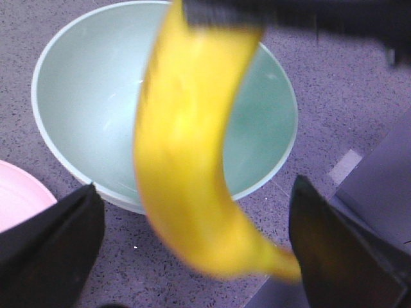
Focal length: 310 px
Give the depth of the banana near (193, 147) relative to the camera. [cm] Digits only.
11.6
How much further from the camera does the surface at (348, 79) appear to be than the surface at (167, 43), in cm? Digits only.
32.4
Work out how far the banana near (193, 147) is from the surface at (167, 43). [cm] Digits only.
3.8
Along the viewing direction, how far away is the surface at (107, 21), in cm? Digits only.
26.7
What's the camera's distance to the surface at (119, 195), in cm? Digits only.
18.6
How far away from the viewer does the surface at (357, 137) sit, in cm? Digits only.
38.0
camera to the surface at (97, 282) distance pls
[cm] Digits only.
24.1
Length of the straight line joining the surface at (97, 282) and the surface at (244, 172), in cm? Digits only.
14.1
